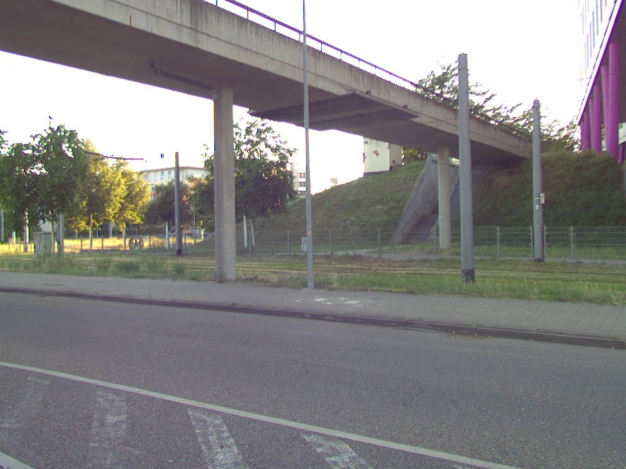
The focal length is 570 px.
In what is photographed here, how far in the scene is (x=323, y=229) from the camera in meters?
41.6

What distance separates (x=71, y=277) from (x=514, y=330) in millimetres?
14860

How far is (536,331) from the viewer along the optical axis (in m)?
8.95

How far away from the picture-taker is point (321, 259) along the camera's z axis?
91.7 ft

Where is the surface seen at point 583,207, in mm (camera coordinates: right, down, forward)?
(14732, -1444, 33732)

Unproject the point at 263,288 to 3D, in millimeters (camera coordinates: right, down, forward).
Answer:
(-1294, 1375, 14725)

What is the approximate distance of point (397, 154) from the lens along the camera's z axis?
48538 mm

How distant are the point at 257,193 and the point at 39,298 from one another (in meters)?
20.3

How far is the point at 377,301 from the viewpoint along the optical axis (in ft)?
40.1

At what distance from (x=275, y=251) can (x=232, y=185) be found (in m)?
17.0

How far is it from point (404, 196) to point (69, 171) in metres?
25.7

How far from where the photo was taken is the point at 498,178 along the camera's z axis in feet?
131

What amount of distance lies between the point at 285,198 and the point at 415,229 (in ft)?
36.5

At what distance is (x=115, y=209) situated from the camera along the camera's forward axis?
53.6 meters

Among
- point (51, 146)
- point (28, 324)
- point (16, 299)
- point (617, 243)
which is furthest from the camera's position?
point (617, 243)

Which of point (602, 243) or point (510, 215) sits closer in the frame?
point (602, 243)

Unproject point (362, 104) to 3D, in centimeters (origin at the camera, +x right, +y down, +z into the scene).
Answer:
(176, -461, 2113)

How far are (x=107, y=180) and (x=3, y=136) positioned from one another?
25.1m

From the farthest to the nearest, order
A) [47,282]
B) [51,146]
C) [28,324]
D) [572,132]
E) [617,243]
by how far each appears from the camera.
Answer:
[572,132] > [617,243] > [51,146] > [47,282] > [28,324]

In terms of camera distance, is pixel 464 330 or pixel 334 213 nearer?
pixel 464 330

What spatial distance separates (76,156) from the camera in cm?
2260

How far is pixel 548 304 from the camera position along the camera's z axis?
11473mm

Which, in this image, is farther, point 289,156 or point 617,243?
point 289,156
